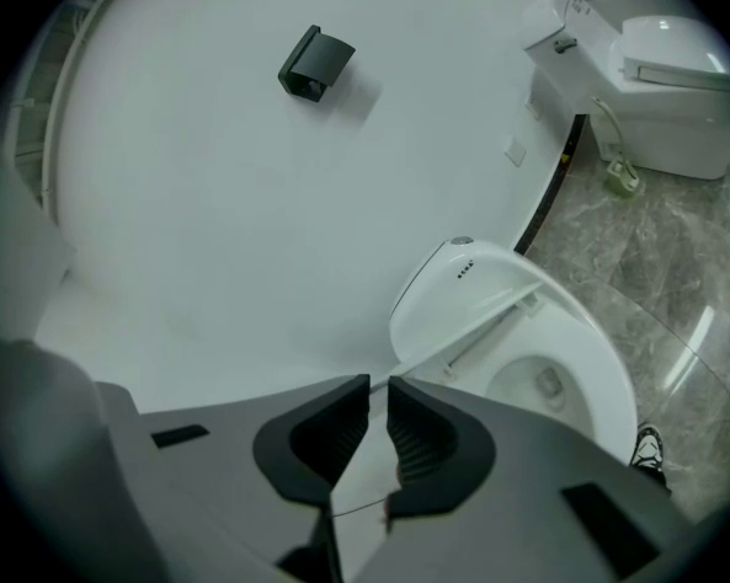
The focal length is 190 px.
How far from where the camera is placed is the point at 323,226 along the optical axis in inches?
22.41

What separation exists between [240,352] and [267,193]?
0.732 meters

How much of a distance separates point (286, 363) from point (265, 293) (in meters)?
0.409

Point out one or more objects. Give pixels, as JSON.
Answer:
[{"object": "black wall bracket", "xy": [315, 63]}]

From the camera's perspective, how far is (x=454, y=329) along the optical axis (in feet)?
1.425

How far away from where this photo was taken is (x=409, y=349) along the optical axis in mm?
476

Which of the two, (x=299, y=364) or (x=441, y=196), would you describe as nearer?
(x=441, y=196)

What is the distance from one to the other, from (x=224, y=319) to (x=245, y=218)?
44.7cm

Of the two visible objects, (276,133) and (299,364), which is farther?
(299,364)

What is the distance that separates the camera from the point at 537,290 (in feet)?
0.935

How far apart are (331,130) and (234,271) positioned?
558 mm

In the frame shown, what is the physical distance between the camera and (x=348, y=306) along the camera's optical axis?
74.0 cm

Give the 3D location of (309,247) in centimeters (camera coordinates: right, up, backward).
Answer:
(-18.4, 14.4, -59.9)

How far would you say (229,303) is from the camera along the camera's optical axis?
664 mm

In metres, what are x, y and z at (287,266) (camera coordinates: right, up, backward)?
(-0.269, 0.086, -0.623)

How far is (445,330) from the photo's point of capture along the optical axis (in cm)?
44.0

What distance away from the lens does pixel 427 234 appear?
24.39 inches

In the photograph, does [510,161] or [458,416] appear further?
[510,161]
